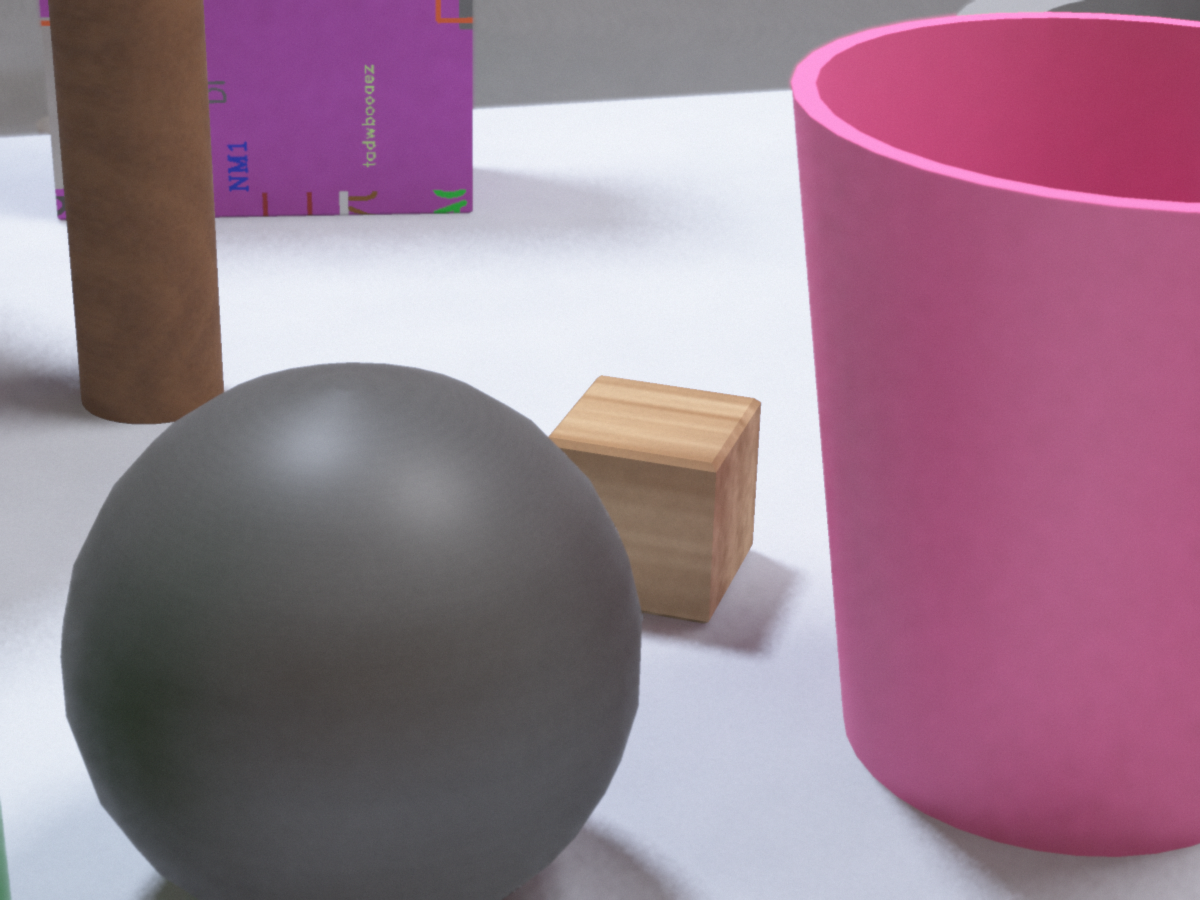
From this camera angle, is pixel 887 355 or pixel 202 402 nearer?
pixel 887 355

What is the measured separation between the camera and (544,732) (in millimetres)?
234

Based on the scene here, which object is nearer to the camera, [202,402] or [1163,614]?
[1163,614]

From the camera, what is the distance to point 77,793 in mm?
289

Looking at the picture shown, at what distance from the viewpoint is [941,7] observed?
3.239m

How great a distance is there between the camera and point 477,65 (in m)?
2.898

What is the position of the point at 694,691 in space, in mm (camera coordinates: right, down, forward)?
(13, 34, 315)

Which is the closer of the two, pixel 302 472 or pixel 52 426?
pixel 302 472

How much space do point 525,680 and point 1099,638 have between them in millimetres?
74

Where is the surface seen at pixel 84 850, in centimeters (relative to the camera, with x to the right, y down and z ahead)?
(-6.4, 5.0, 27.7)

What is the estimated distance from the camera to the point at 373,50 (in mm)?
478

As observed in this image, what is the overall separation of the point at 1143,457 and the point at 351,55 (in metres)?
0.271

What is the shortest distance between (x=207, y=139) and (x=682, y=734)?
143 millimetres

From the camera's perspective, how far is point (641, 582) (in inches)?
13.06

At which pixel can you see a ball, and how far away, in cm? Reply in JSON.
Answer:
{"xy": [351, 642], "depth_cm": 22.5}

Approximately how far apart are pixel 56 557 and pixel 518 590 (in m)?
0.137

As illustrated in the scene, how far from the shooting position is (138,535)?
0.774 ft

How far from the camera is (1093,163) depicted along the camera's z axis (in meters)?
0.310
